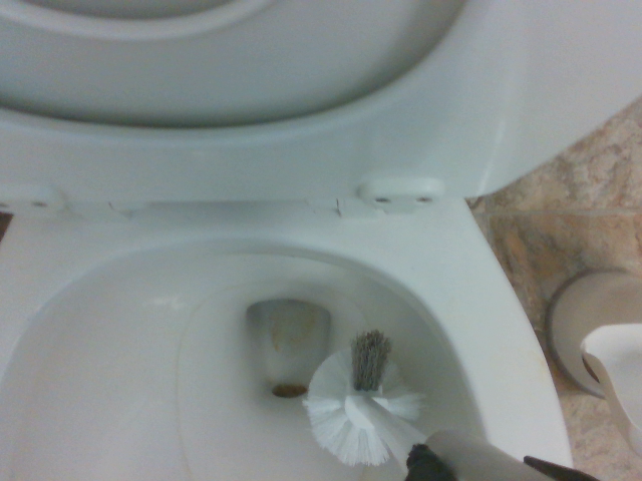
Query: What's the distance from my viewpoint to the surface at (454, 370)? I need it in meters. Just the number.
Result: 0.335
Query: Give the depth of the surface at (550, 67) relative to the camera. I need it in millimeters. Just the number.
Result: 199
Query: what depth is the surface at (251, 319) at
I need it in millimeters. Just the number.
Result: 594
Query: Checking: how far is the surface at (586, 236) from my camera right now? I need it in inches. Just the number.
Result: 27.8
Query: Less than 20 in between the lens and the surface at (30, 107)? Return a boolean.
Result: true
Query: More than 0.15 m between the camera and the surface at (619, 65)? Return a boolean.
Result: true
